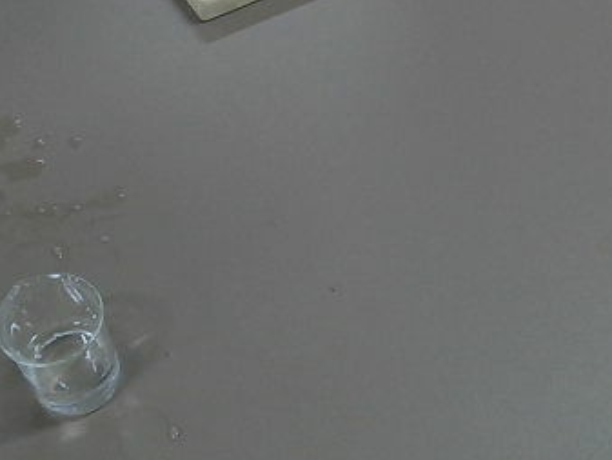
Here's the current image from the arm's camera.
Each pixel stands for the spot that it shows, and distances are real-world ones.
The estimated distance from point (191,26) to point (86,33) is 7 centimeters.
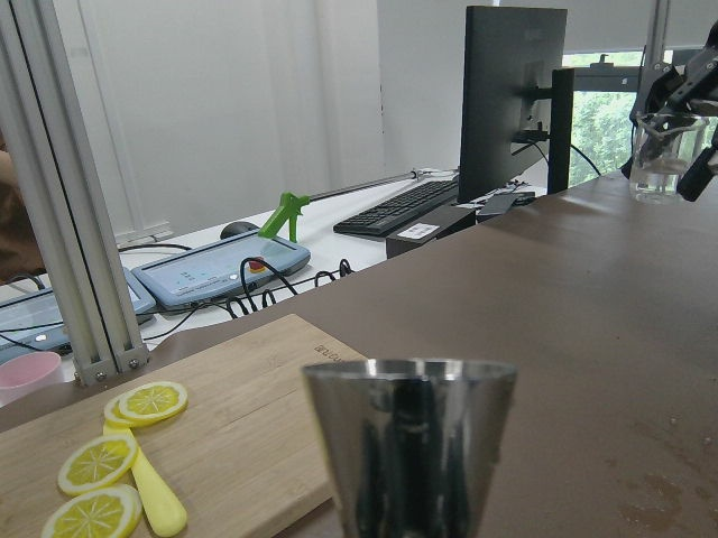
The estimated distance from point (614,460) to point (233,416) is 31 centimeters.
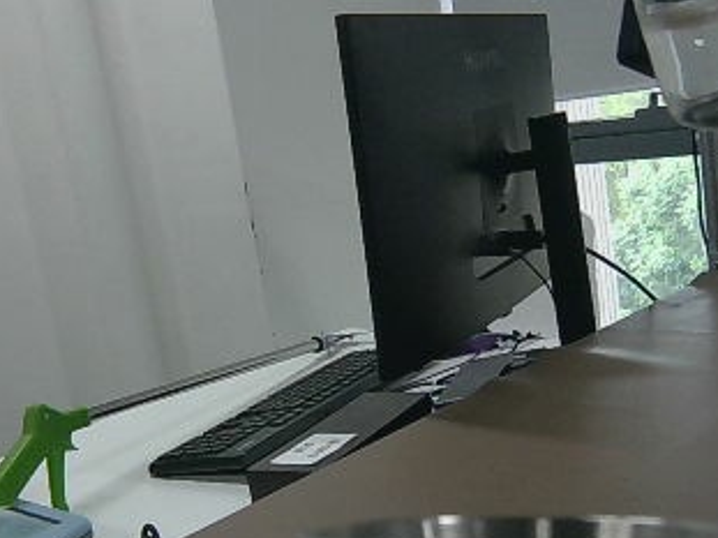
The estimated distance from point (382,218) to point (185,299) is 170 centimeters.
